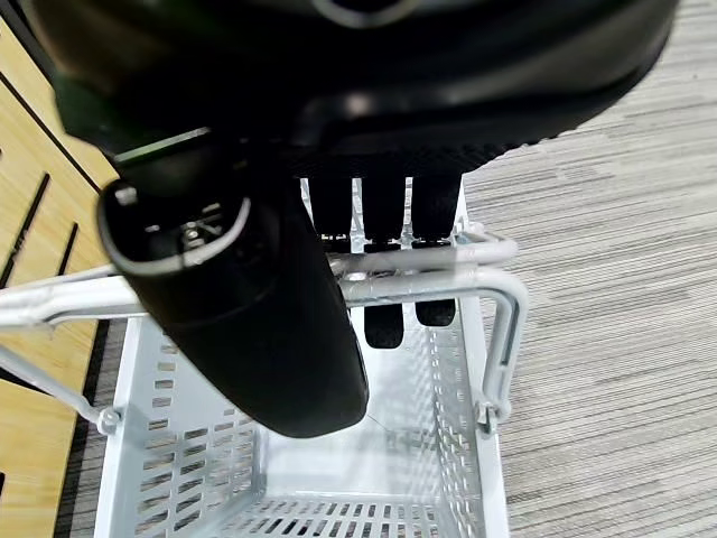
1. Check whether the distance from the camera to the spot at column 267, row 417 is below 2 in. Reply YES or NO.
NO.
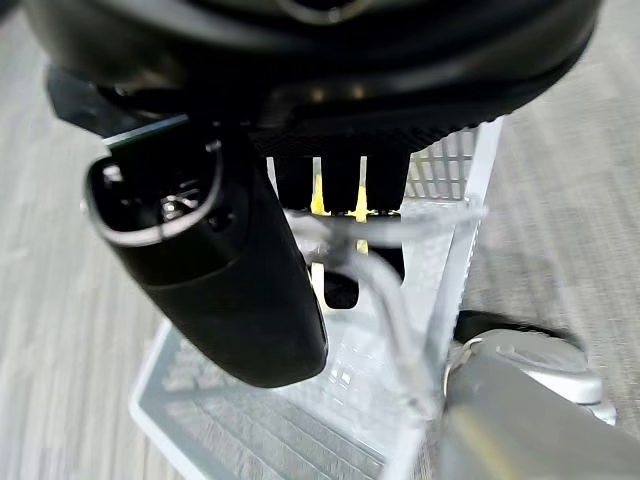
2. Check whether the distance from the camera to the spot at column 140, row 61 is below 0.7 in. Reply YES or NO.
NO.
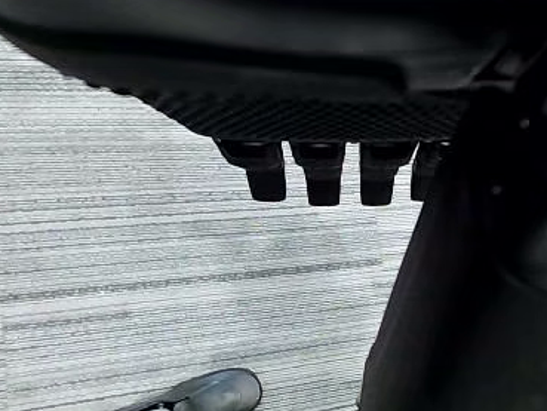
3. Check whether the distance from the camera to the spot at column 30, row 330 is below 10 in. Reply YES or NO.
NO.
